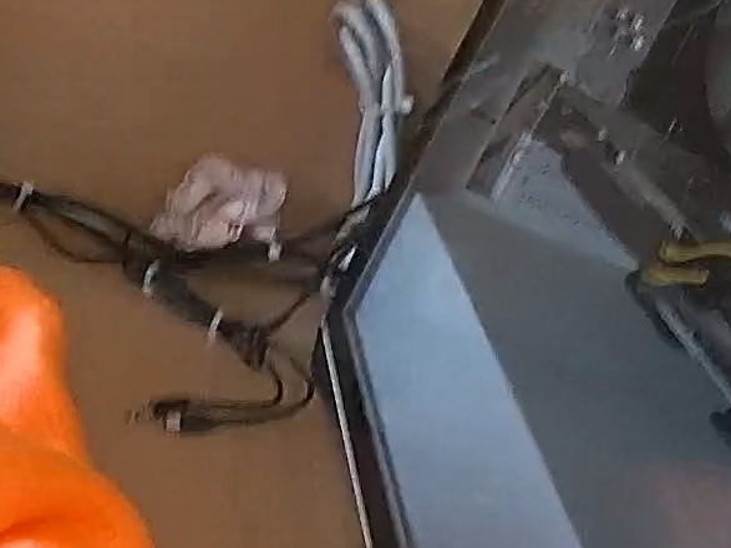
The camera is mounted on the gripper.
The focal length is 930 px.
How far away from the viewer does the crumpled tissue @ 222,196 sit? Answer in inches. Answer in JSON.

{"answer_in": 20.6}

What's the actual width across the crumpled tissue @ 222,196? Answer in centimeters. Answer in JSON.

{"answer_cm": 6.7}

